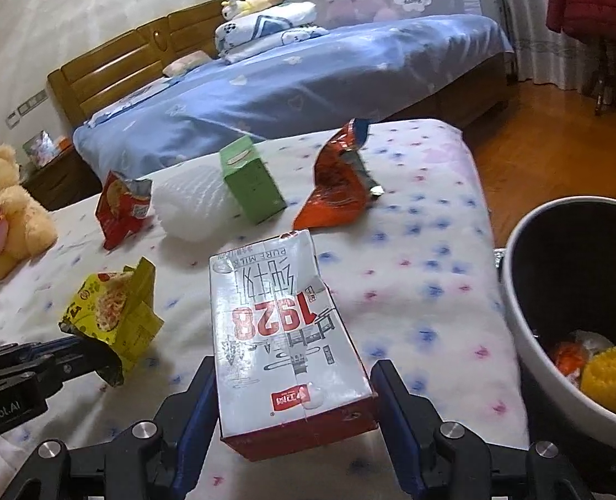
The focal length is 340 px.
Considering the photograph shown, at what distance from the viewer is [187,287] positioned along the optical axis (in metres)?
0.233

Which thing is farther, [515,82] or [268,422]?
[515,82]

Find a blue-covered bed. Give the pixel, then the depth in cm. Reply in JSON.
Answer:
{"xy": [288, 81], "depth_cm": 68.4}

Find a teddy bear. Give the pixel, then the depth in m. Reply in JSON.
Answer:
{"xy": [4, 211], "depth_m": 0.374}

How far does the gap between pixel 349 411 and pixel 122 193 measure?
0.330m

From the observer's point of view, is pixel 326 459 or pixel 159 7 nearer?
pixel 326 459

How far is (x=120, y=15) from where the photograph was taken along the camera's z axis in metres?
1.831

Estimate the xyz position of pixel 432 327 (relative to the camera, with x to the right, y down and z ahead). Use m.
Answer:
(0.060, 0.036, 0.154)

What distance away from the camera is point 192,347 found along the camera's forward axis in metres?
0.188

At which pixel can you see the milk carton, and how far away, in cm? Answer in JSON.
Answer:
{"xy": [283, 335], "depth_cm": 11.0}

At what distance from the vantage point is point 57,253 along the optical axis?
386 mm

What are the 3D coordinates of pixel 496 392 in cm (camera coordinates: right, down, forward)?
(8.1, 5.8, 11.9)

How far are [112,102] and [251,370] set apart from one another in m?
2.616

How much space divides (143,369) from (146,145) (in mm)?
512

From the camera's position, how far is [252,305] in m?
0.123

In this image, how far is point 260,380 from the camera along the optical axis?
0.097 metres

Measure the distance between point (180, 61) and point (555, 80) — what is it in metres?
2.676

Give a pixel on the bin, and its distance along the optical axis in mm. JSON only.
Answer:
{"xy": [542, 373], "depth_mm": 134}

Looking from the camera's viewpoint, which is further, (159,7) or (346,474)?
(159,7)

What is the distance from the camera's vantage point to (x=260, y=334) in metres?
0.112

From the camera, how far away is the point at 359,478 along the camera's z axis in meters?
0.109
